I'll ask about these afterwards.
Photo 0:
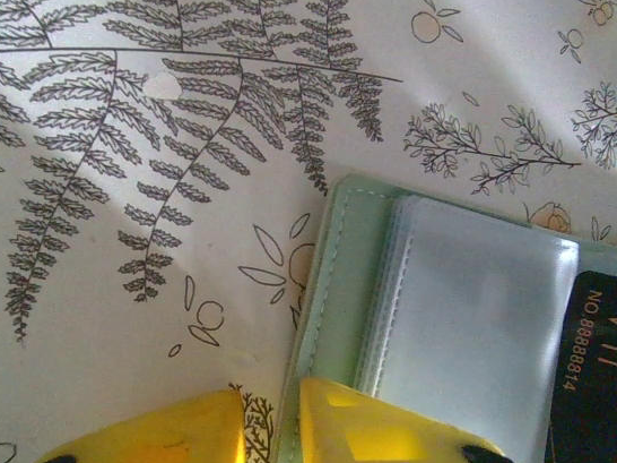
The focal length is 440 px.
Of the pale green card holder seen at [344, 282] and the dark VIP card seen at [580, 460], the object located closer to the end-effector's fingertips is the pale green card holder.
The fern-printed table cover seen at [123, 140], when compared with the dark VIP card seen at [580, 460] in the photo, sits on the left.
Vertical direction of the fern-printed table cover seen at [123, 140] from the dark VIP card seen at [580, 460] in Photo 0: up
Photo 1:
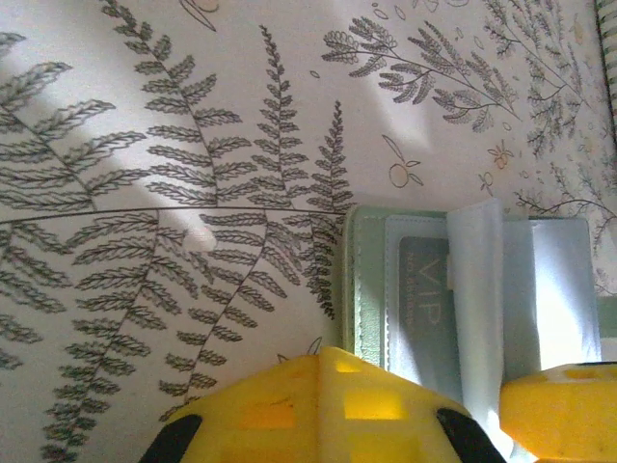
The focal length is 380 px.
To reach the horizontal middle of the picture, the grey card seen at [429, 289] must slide left.
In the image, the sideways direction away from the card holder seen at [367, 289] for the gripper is left.
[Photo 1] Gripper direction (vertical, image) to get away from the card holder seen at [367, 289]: down.
